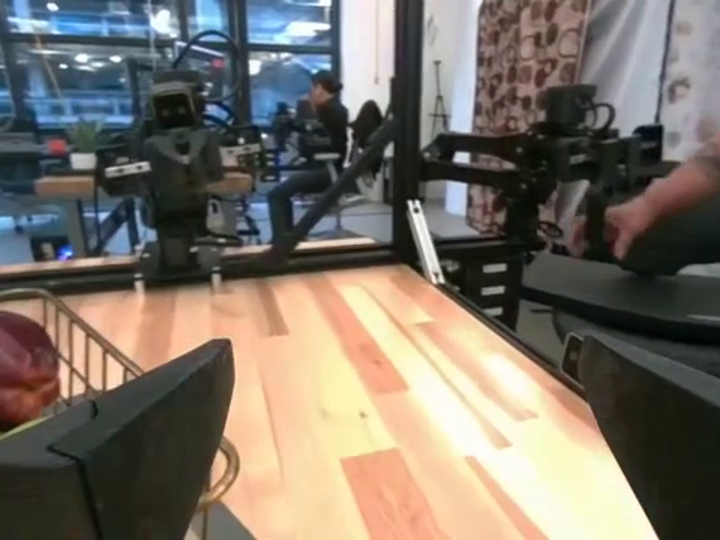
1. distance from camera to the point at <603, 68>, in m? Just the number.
2.611
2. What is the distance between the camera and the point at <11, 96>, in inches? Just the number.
140.0
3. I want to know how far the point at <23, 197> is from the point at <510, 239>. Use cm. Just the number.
404.6
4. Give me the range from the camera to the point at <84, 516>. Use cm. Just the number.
5.9
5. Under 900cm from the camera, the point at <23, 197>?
Yes
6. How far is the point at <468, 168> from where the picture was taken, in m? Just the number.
0.798
